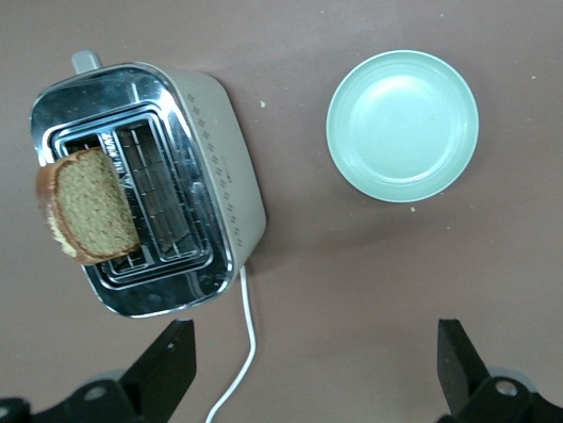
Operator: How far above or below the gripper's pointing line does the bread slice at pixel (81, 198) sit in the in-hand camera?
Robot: Up 0.8 inches
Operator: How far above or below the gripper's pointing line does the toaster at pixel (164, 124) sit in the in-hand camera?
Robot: Up 3.4 inches
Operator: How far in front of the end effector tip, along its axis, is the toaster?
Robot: Approximately 9.0 inches
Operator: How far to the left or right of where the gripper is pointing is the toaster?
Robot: Left 6.2 inches
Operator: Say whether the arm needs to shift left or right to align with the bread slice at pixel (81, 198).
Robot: Left
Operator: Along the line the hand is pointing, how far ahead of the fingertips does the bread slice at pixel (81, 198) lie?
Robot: Approximately 8.3 inches
